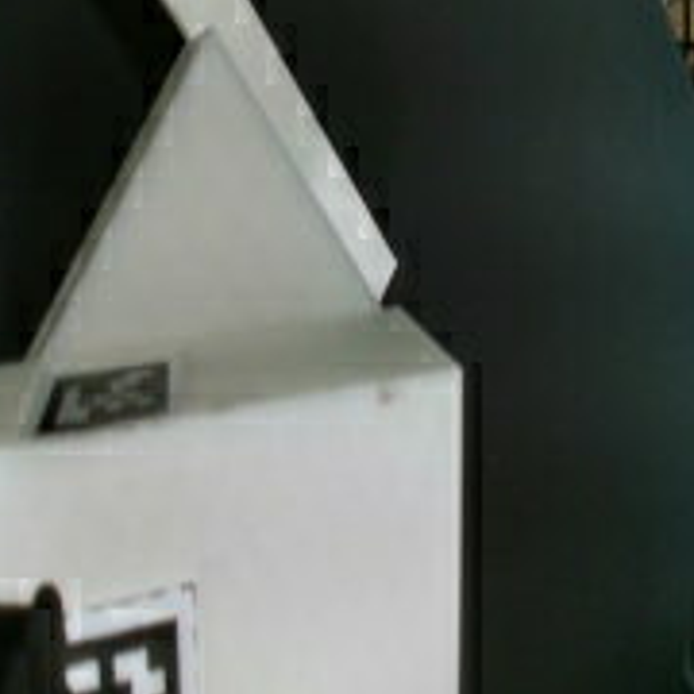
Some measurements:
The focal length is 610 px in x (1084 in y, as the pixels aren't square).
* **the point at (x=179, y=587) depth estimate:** 0.10 m
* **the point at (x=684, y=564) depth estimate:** 0.36 m
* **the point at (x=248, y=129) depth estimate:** 0.12 m
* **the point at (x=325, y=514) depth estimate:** 0.10 m
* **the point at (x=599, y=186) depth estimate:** 0.31 m
